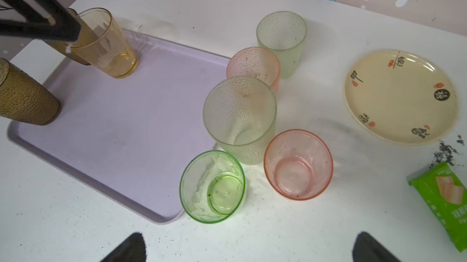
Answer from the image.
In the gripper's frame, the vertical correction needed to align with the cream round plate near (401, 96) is 0.027 m down.
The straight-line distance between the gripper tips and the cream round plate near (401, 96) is 0.338 m.
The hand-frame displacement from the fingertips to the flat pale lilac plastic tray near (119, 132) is 0.220 m to the left, 0.091 m down and 0.256 m forward.
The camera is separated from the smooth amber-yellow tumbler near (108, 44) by 0.343 m.
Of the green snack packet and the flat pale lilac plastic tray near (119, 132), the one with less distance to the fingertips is the green snack packet.
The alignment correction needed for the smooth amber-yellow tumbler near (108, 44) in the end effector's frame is 0.225 m to the left and 0.037 m up.
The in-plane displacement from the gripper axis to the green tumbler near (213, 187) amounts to 0.050 m to the left and 0.129 m down.
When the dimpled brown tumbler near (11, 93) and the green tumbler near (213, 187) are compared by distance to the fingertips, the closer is the green tumbler.
